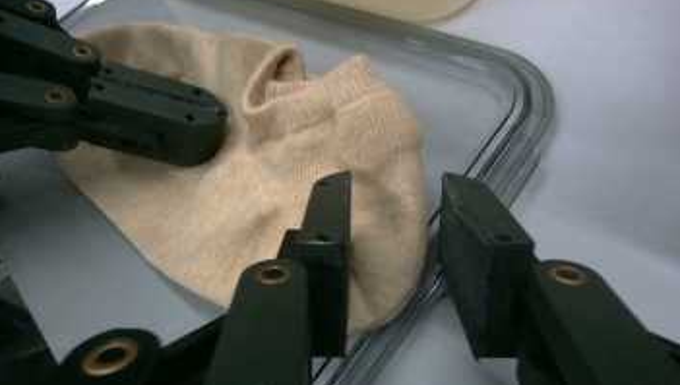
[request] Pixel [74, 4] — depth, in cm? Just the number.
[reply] 29.6
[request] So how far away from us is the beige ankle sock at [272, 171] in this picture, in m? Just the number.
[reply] 0.120
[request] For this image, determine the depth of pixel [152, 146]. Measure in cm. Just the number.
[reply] 13.4
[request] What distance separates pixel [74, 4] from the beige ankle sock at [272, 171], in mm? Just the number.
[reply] 272
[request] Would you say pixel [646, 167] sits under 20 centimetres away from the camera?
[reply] Yep
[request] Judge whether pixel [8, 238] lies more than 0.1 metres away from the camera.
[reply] Yep
